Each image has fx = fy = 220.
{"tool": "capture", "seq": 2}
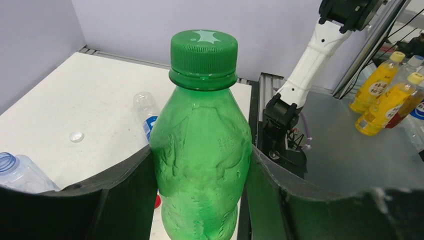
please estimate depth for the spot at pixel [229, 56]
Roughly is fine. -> 93 mm
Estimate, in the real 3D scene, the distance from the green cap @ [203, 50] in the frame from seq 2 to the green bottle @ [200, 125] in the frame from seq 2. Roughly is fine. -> 33 mm
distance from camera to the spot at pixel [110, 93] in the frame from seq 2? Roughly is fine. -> 707 mm
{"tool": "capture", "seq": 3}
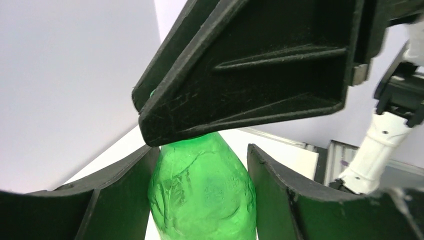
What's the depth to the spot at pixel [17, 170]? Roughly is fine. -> 563 mm
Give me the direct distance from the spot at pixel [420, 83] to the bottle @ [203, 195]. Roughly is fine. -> 417 mm
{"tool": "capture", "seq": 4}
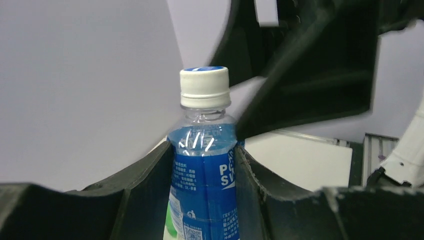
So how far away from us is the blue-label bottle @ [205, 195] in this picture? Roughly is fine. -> 125 mm
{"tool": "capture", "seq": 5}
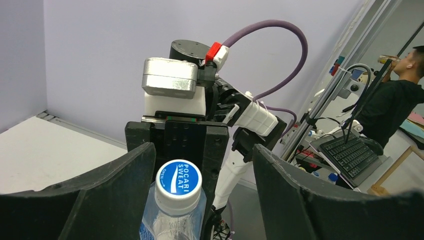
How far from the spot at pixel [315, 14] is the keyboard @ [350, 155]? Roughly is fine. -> 468 mm
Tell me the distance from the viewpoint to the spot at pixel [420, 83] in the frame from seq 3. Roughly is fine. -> 334 mm
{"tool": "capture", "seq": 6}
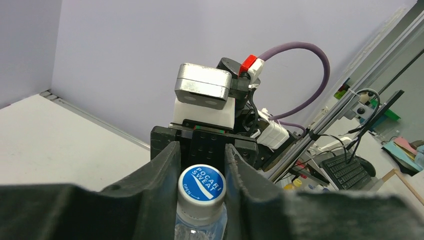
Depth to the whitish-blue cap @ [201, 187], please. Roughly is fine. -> 124 mm
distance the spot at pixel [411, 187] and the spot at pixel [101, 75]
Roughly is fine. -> 2636 mm
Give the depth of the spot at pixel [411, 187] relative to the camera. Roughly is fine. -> 1951 mm
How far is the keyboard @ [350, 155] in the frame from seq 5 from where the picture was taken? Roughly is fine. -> 690 mm
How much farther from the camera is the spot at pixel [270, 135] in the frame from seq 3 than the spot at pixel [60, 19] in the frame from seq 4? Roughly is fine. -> 318 mm
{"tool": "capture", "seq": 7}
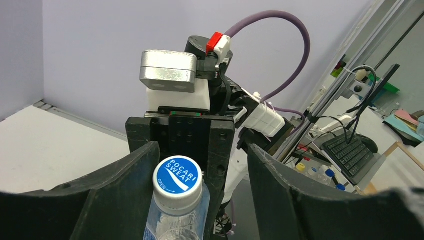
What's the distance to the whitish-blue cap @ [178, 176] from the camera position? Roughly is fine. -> 127 mm
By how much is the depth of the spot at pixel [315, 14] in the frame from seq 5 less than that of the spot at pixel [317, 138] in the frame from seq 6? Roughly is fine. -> 117 mm
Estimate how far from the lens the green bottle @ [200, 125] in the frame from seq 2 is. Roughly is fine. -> 99 mm
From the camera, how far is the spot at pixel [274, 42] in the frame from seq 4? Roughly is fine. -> 192 mm
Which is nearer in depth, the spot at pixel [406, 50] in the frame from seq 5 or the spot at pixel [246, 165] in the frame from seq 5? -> The spot at pixel [246, 165] in the frame from seq 5
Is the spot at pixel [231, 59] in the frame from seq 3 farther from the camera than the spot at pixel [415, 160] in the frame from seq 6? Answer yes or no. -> No
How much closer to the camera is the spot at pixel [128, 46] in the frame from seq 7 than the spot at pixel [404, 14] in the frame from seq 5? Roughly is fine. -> 2068 mm
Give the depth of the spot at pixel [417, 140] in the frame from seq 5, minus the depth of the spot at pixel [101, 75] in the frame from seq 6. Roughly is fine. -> 1178 mm
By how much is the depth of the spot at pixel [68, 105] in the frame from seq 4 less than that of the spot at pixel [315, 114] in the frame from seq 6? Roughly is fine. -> 280 mm
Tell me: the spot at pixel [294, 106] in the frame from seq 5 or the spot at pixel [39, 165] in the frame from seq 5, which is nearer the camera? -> The spot at pixel [39, 165] in the frame from seq 5
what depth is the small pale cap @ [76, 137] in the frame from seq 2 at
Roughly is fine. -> 581 mm
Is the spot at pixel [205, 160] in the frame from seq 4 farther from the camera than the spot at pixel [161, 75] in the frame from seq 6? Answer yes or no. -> No
